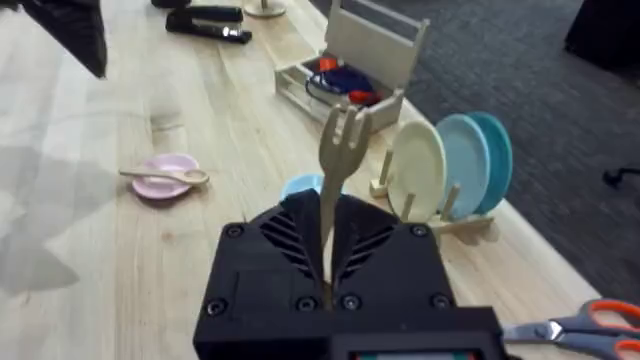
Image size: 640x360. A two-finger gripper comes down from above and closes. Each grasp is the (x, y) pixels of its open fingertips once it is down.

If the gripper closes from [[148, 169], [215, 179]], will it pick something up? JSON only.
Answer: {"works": false, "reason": "finger_hits_object"}

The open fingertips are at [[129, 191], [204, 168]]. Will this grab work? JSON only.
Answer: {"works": true}

